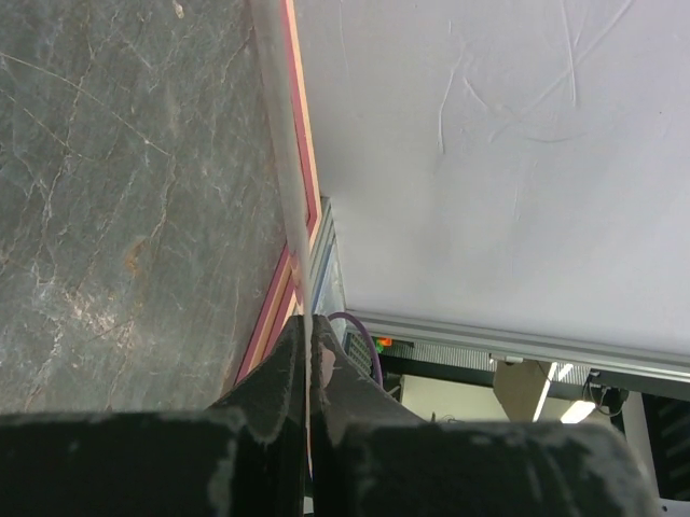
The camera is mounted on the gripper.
the spot at pixel (x=251, y=149) depth (from camera) - 13.2 inches.
direct distance the spot at pixel (x=349, y=194)–the spot at pixel (x=108, y=402) - 16.9 inches.
nearest pick (the spot at pixel (x=16, y=25), the spot at pixel (x=326, y=299)) - The spot at pixel (x=16, y=25).
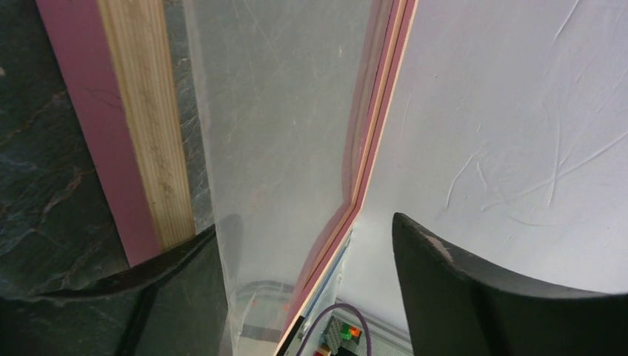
the spot at pixel (x=400, y=17) depth (from camera) - 12.4 inches.
direct distance the spot at pixel (x=92, y=176)–the spot at pixel (x=244, y=277) - 5.8 inches.
nearest pick (the spot at pixel (x=116, y=35), the spot at pixel (x=386, y=135)) - The spot at pixel (x=116, y=35).
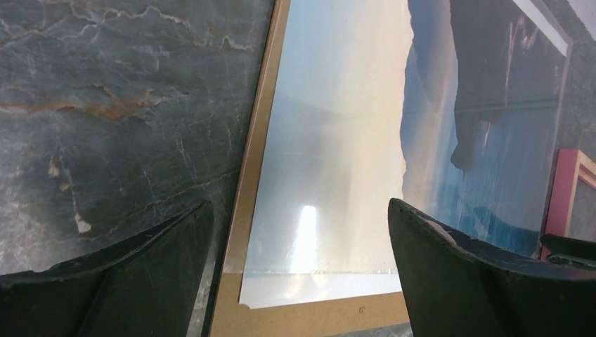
the spot at pixel (x=490, y=281) depth (from camera) - 2.7 inches.
direct distance the spot at pixel (x=303, y=189)–the spot at pixel (x=529, y=250) - 13.7 inches.
nearest pick (the spot at pixel (x=98, y=301), the spot at pixel (x=507, y=140)) - The spot at pixel (x=98, y=301).
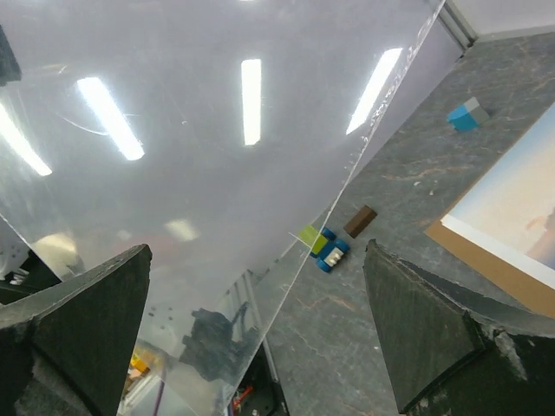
the spot at pixel (x=117, y=289) depth (from camera) - 4.4 inches.
direct distance the spot at pixel (x=478, y=21)–the spot at pixel (x=491, y=165) - 16.3 inches.
nearest pick (the spot at pixel (x=267, y=374), the spot at pixel (x=478, y=21)) - The spot at pixel (x=267, y=374).
